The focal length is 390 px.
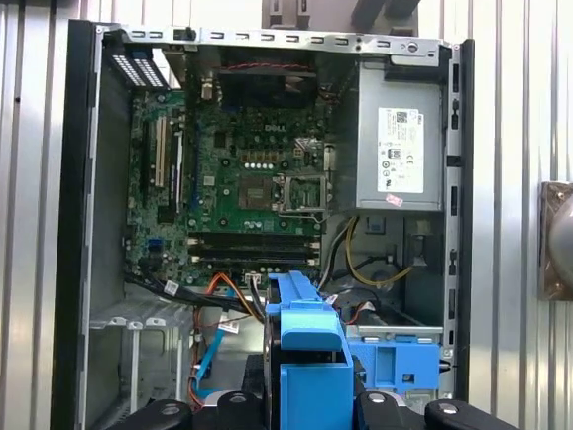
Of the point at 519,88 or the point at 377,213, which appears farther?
the point at 519,88

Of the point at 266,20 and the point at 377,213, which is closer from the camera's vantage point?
the point at 377,213

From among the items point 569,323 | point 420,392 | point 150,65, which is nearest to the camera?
point 420,392

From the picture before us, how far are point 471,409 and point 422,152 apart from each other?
29.0 centimetres

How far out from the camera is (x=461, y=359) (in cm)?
34.6

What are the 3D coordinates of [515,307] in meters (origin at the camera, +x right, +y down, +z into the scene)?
(0.307, 0.125, 0.530)

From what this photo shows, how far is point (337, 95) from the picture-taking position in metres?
0.461

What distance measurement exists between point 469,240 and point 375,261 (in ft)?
0.564

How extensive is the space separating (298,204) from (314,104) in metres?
0.123

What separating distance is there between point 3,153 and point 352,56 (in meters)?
0.452

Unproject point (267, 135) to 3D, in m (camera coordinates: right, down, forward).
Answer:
(-0.025, -0.101, 0.500)

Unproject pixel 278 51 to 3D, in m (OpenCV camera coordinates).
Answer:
(-0.008, -0.146, 0.350)

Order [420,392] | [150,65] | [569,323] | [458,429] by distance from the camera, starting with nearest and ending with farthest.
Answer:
[458,429] → [420,392] → [150,65] → [569,323]

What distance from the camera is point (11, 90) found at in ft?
1.642

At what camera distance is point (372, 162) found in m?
0.362

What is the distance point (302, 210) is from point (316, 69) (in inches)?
6.56

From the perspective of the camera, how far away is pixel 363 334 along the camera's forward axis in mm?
351

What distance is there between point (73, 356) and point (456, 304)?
0.334 m

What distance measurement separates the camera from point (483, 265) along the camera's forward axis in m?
0.530

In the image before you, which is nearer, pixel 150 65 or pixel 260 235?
pixel 150 65

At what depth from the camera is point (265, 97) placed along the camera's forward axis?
416mm

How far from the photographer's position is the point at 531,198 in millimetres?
536

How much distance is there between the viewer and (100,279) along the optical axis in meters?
0.384
